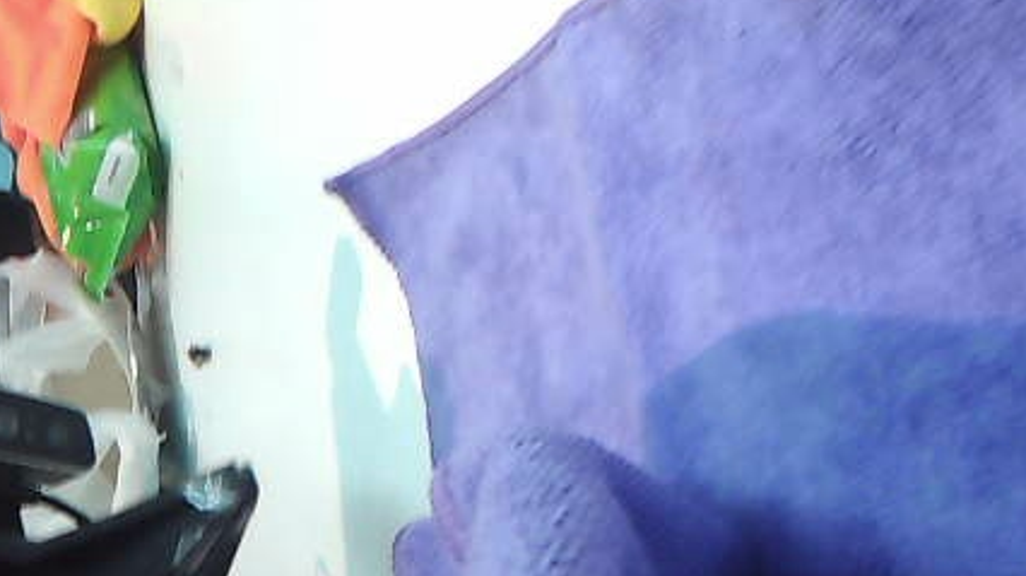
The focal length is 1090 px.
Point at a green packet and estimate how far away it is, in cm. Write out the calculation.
Pixel: (102, 169)
Opposite edges: (48, 187), (160, 159)
Size in pixels = √((160 - 48)² + (187 - 159)²) = 115 px
Actual size ≈ 8.0 cm
Depth = focal length · actual size / size in pixels = 1090 · 8.0 / 115 = 75.8 cm
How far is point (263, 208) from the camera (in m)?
0.525
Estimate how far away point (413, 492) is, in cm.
38.2
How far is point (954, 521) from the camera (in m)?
0.164
